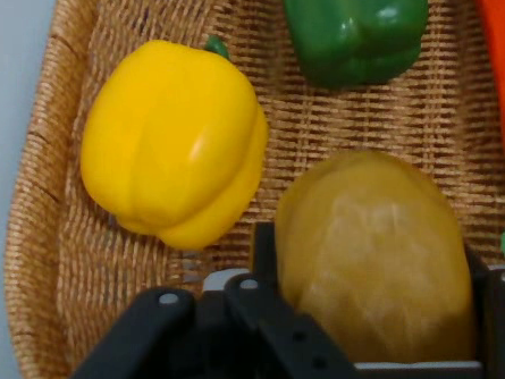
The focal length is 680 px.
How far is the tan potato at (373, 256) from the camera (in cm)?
15.1
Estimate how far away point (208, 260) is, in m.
0.31
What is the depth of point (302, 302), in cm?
14.8
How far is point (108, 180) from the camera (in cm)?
26.2
